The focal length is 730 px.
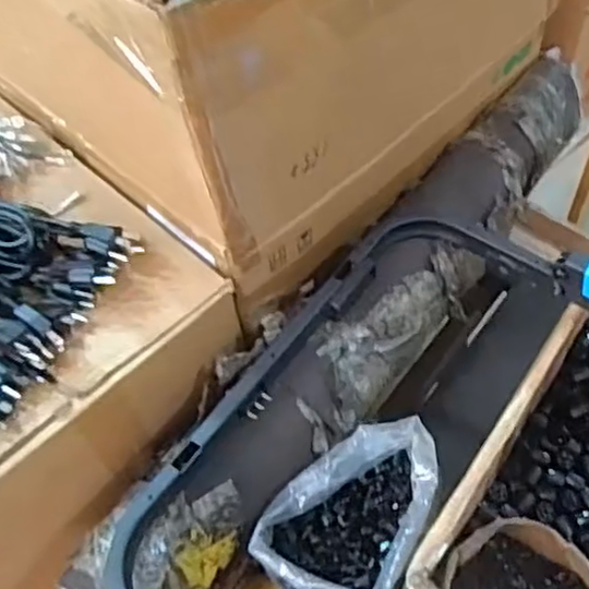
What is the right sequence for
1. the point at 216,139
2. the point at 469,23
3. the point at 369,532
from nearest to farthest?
the point at 216,139 → the point at 369,532 → the point at 469,23

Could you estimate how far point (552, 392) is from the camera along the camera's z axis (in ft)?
2.647

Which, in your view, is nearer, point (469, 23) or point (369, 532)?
point (369, 532)

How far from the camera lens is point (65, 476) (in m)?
0.668

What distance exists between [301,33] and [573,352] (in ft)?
1.572

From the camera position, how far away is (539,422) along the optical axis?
2.583ft

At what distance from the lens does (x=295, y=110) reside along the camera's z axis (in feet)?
2.033

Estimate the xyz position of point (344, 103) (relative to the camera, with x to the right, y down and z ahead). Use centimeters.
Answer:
(4.8, -17.5, 66.6)

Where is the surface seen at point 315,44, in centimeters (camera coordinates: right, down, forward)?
(2.0, -20.3, 59.5)

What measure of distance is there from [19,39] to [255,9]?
12.46 inches

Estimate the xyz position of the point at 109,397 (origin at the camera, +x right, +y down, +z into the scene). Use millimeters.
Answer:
(-157, 91, 668)

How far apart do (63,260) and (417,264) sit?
35.0 centimetres

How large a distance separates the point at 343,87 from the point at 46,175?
1.132ft

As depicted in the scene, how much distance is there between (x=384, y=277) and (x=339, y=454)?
190 millimetres

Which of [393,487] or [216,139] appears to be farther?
[393,487]

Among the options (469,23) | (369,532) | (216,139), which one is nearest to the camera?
(216,139)

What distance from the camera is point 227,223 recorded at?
0.641 metres

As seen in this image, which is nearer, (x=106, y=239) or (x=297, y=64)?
(x=297, y=64)

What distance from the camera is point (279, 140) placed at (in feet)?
2.058

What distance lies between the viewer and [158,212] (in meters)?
0.756

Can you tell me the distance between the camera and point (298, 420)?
69.0 cm

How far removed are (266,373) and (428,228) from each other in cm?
23.5

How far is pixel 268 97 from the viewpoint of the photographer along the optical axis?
1.937ft
